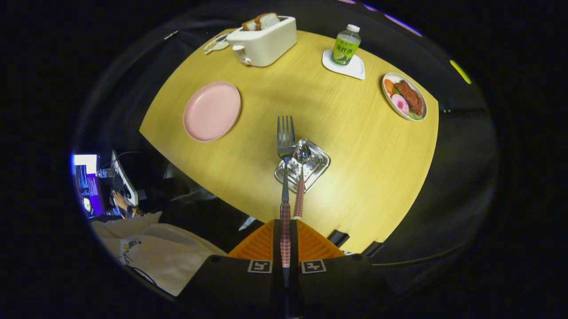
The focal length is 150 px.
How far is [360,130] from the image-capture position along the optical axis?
0.342m

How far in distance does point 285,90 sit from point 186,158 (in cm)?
38.7

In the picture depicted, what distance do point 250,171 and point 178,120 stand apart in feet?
1.154

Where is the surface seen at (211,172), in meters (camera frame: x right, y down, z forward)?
(-0.223, 0.024, 0.383)

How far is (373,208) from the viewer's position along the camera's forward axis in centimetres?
34.2

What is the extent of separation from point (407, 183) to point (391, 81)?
0.382 metres

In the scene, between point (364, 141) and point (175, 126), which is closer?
point (364, 141)

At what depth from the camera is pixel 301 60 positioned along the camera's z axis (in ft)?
1.137

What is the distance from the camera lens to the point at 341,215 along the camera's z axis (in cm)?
35.1

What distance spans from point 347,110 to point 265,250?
1.288 feet

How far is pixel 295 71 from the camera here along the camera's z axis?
13.80 inches

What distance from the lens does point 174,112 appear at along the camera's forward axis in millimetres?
383

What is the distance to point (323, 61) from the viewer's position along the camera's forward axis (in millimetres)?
329

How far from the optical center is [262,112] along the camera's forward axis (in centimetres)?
36.3

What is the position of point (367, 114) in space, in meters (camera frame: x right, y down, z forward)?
(0.219, -0.160, 0.337)

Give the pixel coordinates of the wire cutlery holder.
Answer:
(317,166)
